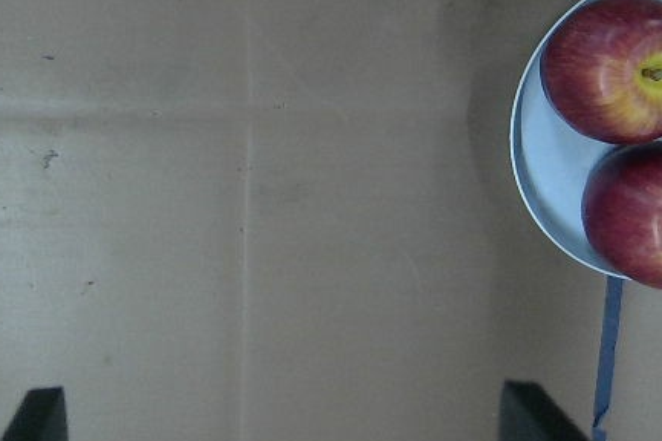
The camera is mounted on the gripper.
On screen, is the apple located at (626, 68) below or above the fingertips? Above
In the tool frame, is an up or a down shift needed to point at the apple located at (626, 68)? Up
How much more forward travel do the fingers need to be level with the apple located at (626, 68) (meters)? Approx. 0.204 m
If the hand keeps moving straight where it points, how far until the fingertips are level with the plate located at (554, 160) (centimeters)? Approx. 26.6 cm
